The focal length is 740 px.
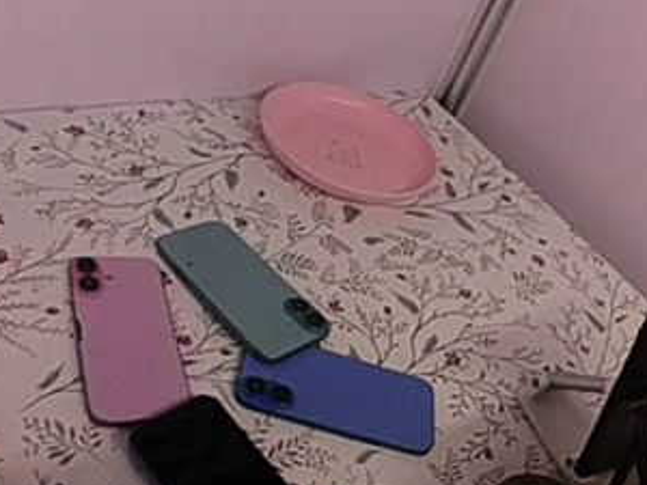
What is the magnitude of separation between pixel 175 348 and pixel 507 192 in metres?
0.47

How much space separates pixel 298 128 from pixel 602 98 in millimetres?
361

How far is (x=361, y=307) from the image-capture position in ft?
2.00

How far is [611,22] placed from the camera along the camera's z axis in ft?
2.58

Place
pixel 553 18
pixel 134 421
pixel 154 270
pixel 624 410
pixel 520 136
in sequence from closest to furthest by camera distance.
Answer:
pixel 134 421 < pixel 624 410 < pixel 154 270 < pixel 553 18 < pixel 520 136

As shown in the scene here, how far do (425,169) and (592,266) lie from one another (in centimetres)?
21.5

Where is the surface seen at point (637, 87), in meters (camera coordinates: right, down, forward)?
(0.358, -0.178, 0.777)

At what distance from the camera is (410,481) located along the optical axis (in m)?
0.49

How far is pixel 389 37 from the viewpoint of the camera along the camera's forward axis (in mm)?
862

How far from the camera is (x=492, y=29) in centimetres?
91.2

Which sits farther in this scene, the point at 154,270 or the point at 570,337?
the point at 570,337

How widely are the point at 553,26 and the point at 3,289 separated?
692 mm

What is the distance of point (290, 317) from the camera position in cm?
55.6

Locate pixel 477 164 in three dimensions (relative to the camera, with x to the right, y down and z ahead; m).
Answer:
(0.184, -0.093, 0.863)

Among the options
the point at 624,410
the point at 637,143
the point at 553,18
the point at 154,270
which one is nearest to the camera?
the point at 624,410

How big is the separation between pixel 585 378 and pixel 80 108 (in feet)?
1.71

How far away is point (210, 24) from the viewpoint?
0.71 meters

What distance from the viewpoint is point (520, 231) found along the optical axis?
78.3cm

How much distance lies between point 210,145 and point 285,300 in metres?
0.22

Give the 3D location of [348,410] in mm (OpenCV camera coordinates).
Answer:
(16, 119, 513)

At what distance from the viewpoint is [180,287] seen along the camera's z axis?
0.56 metres

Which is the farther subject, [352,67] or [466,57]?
[466,57]

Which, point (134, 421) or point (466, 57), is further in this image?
point (466, 57)
